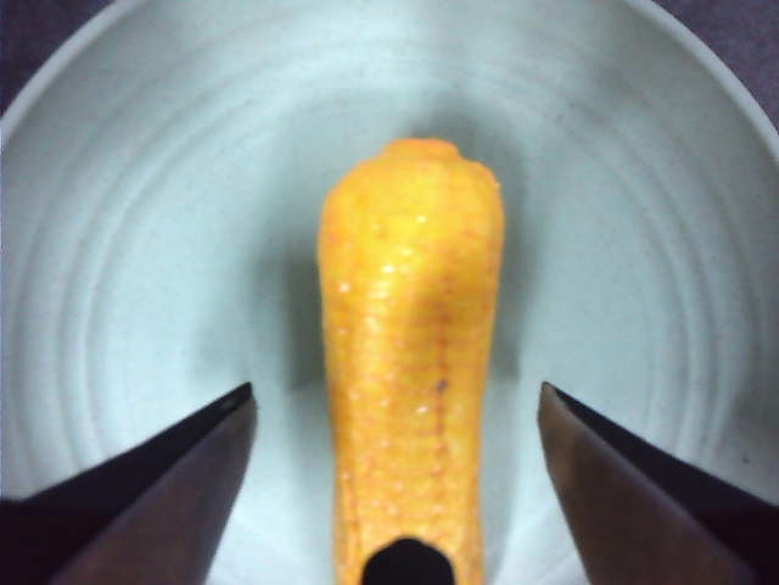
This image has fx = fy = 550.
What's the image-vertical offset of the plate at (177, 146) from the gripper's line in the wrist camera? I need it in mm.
57 millimeters up
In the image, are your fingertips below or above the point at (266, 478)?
above
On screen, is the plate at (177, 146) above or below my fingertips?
above
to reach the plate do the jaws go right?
nope
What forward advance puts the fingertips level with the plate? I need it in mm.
23 millimeters
